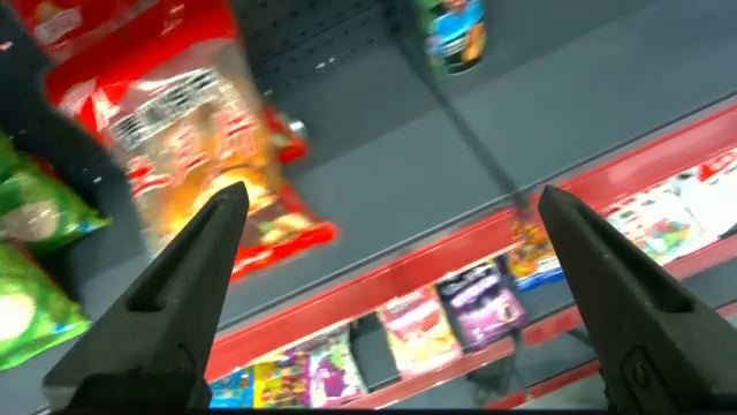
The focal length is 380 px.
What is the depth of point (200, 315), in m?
0.090
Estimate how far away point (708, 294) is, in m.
0.911
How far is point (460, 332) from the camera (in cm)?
66.4
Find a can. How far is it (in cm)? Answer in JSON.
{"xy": [451, 17], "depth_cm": 36.7}
